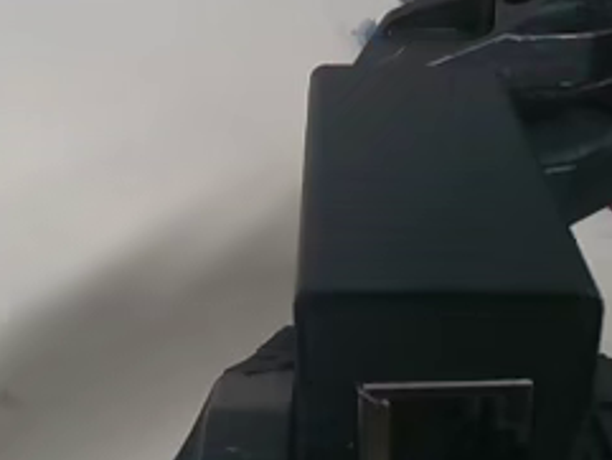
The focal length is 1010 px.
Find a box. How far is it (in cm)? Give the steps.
Pixel: (432, 435)
Edge pixels: (295, 447), (577, 447)
Size in the image = 577 - 295 = 282 px
Actual size ~ 2.0 cm
Depth = focal length * actual size / size in the image = 1010 * 2.0 / 282 = 7.2 cm
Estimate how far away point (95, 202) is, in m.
0.284
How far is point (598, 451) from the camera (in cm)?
7.3
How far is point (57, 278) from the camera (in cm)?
25.2
